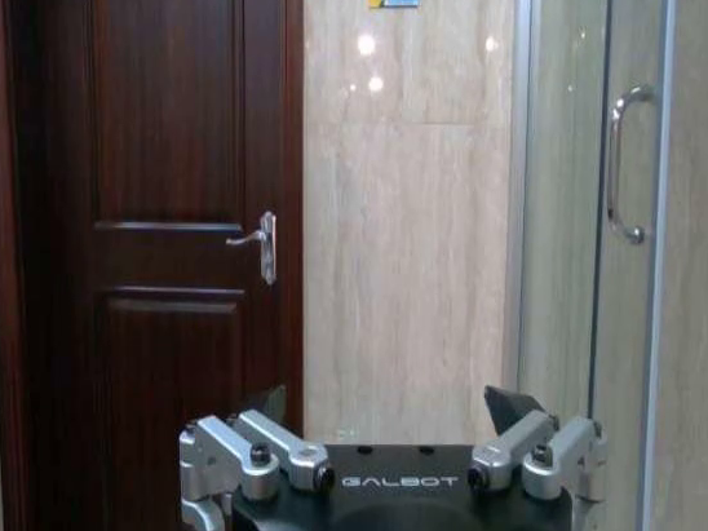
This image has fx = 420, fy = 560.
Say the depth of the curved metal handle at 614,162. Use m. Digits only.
0.573

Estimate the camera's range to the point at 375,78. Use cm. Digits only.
100.6

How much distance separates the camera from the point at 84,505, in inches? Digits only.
48.5

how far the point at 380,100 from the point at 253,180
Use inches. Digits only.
14.9

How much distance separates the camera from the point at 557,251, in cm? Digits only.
92.7

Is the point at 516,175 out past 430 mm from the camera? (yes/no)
yes

